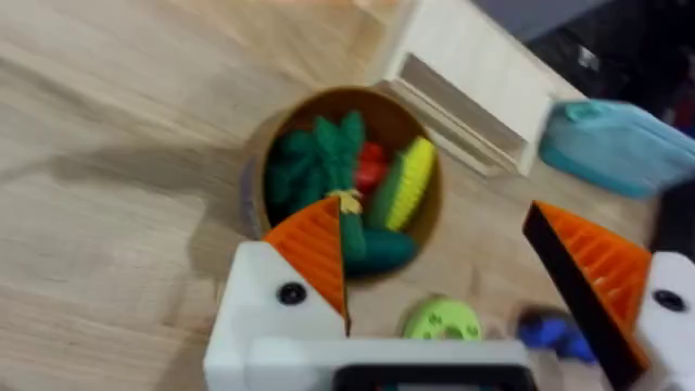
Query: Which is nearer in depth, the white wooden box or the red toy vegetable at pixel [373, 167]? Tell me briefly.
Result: That's the red toy vegetable.
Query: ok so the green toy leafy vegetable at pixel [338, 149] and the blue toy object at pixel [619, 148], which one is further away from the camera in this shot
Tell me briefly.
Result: The blue toy object is the farther one.
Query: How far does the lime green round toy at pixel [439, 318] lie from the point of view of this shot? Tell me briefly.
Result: 39.3 centimeters or so.
